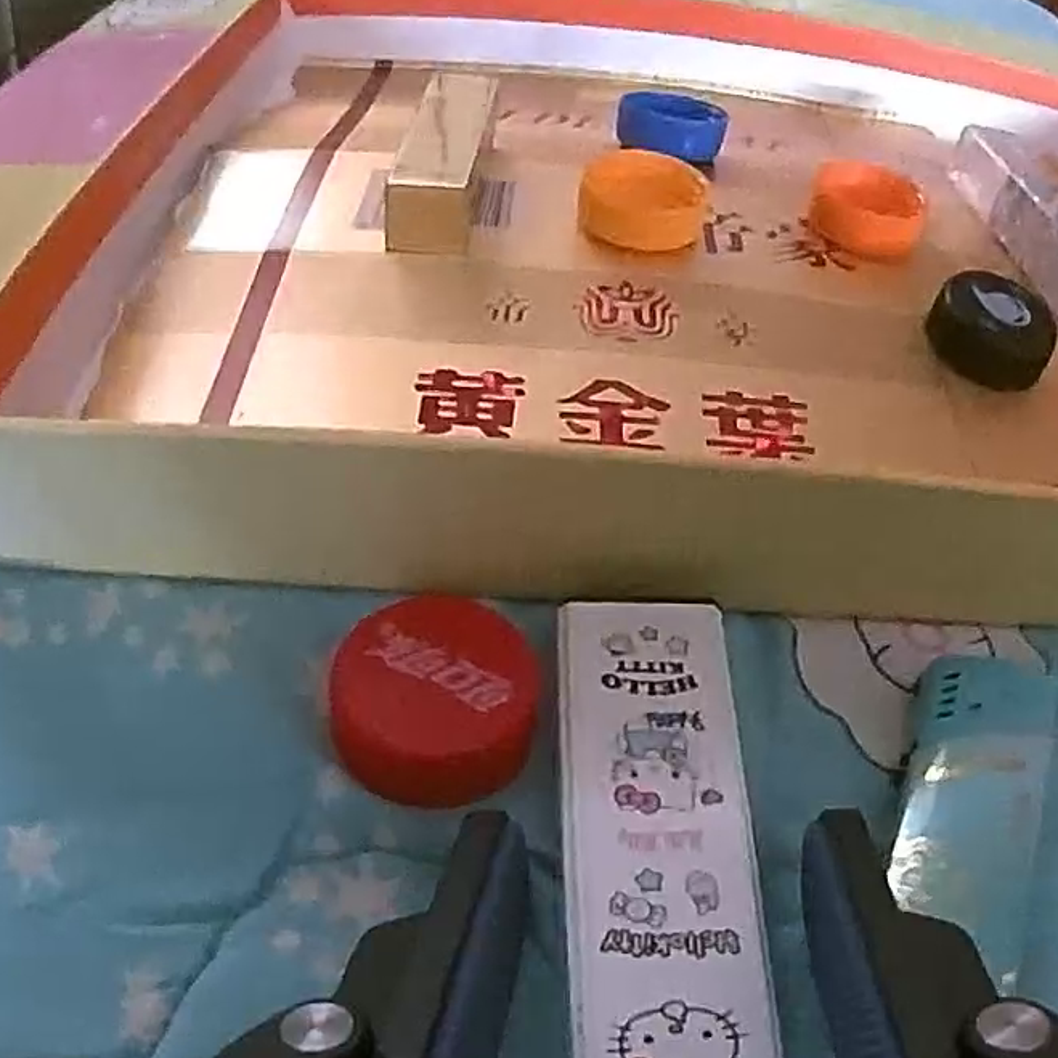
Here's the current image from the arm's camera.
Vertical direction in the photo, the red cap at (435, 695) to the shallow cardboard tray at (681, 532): up.
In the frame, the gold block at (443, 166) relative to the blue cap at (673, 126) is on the left.
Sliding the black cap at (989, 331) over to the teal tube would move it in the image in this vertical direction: down.
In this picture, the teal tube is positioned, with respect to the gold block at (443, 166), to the right.
